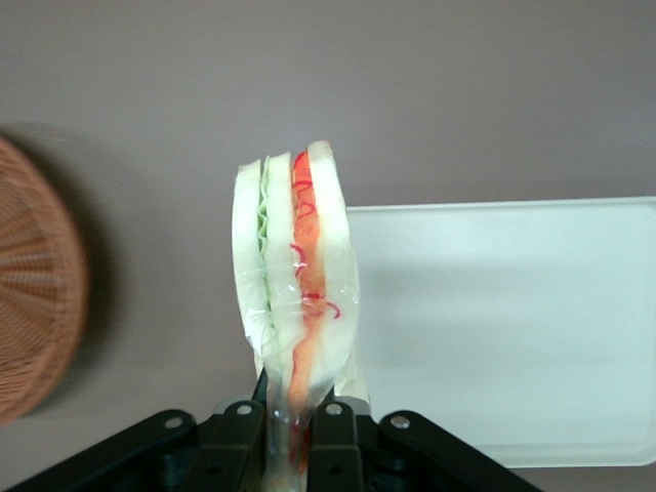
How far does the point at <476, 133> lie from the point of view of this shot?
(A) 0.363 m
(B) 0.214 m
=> A
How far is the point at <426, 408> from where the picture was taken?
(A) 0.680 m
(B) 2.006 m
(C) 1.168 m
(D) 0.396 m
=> D
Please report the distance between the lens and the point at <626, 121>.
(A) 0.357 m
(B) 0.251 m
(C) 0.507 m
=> A
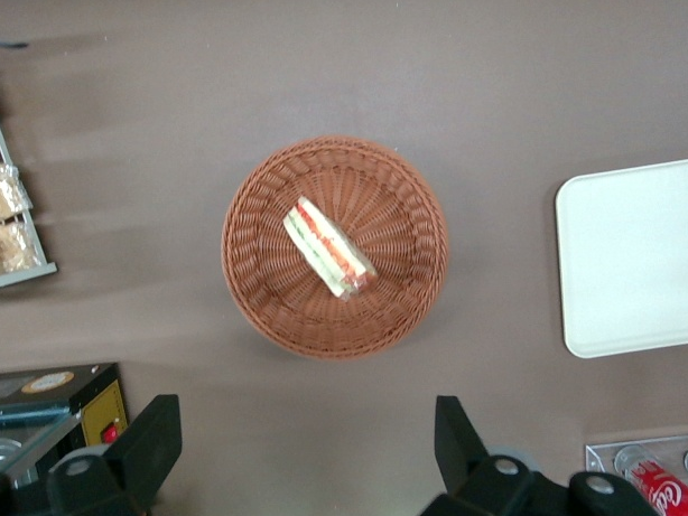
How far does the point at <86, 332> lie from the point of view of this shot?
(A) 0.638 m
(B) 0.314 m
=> A
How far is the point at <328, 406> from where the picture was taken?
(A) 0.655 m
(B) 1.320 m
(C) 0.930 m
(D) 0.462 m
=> A
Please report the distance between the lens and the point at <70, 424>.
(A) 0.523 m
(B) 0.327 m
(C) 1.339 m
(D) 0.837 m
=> A
